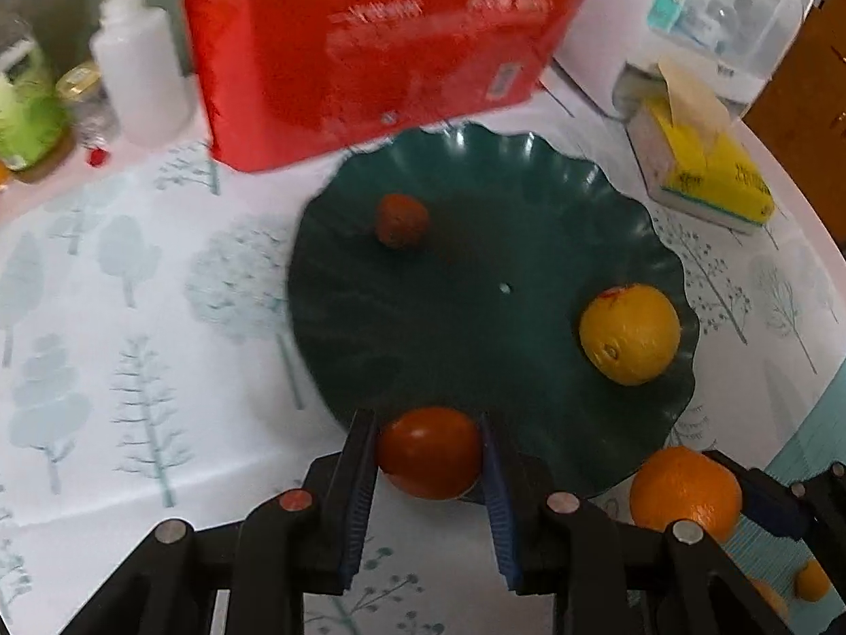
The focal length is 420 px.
The photo places the small brown-red fruit at a depth of 220 millimeters.
Of the yellow tissue box and the red tomato, the one nearer the lens is the red tomato.
Comparing how far the dark green scalloped plate and the orange tangerine are from the camera, the farther is the dark green scalloped plate.
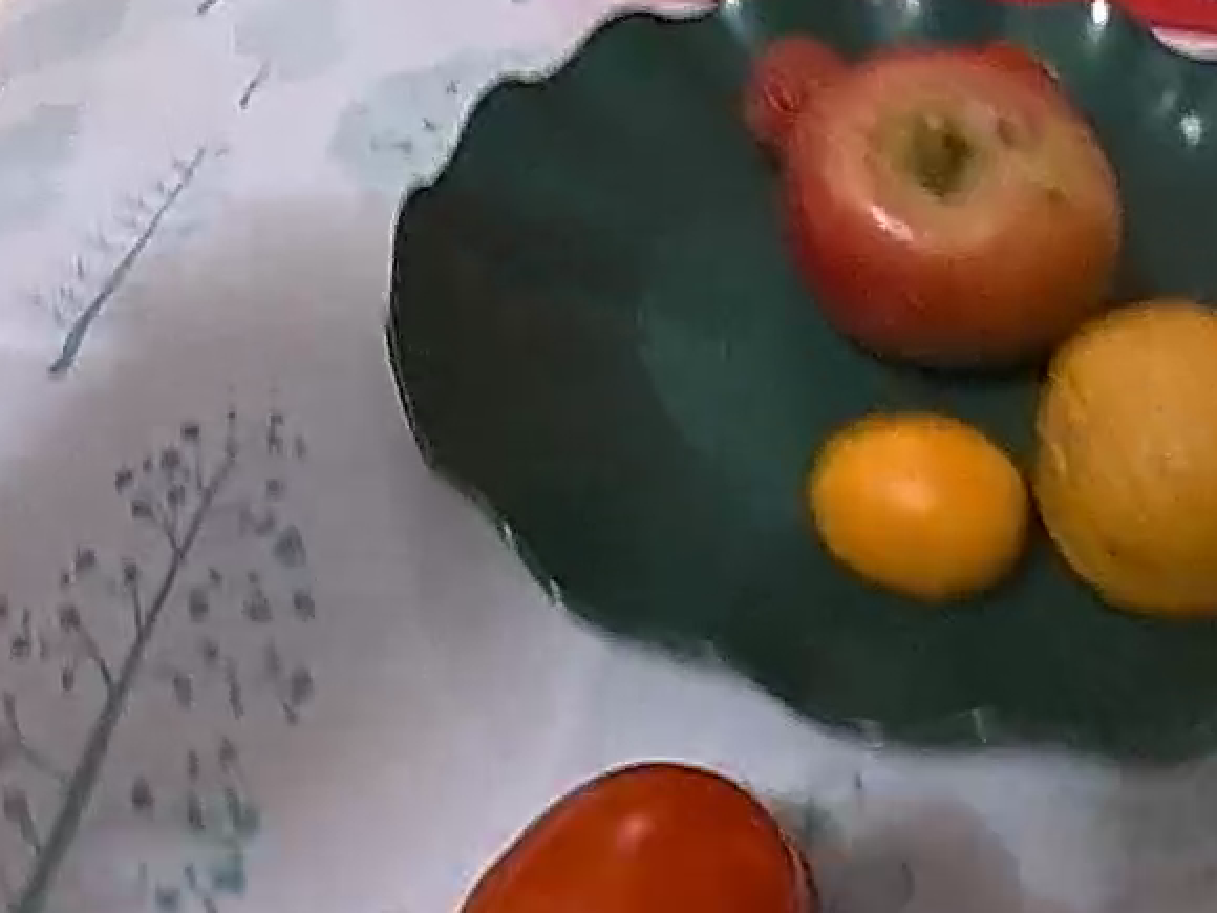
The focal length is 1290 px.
The photo places the apple at a depth of 215 millimeters.
Of the small mandarin and the dark green scalloped plate, the one nearer the lens is the small mandarin.
